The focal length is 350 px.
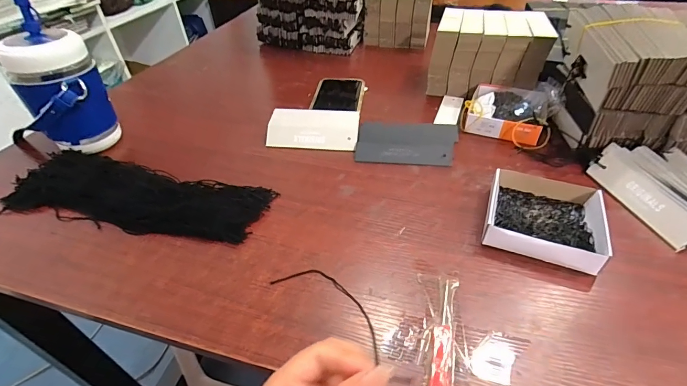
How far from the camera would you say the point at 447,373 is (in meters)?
0.262

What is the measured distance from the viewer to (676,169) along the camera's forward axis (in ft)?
1.294

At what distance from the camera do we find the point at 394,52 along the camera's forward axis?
774mm

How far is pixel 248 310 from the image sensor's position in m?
0.307

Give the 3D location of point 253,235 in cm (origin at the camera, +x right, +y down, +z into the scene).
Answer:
(-9.4, 4.4, 37.2)

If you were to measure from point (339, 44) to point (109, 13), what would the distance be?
124.5 centimetres

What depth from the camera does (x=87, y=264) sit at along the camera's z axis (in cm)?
35.0

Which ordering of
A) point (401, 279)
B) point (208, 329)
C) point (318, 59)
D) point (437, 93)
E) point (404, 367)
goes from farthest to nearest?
point (318, 59), point (437, 93), point (401, 279), point (208, 329), point (404, 367)

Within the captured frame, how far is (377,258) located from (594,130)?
32.4 cm

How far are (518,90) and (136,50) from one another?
184.5cm

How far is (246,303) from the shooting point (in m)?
0.313

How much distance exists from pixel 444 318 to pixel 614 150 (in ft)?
1.047

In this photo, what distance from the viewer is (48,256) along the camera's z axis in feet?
1.187

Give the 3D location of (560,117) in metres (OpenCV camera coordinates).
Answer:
(0.303, -0.105, 0.495)

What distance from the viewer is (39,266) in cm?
35.5

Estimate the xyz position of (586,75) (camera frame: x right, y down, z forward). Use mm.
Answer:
(302, -146, 441)

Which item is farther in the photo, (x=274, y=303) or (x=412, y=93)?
(x=412, y=93)

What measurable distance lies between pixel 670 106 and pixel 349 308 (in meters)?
0.426

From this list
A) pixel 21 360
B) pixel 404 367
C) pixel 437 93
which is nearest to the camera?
pixel 404 367

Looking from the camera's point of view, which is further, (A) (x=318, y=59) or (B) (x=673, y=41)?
(A) (x=318, y=59)

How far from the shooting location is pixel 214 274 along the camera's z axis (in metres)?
0.338

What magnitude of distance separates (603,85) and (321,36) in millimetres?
524

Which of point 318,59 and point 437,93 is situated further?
point 318,59
